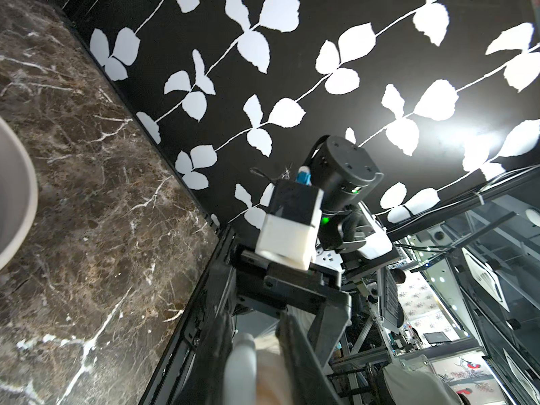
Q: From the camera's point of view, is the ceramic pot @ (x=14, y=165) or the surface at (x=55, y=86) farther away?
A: The surface at (x=55, y=86) is the more distant one.
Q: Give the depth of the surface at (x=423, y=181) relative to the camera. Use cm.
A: Looks like 71.6 centimeters.
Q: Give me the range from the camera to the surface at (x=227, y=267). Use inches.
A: Maybe 7.8 inches.
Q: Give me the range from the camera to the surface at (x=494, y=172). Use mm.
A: Close to 690 millimeters.
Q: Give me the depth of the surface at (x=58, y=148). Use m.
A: Estimated at 0.388 meters.
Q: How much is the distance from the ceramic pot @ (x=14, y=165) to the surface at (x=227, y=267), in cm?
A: 20.6 centimeters or so.
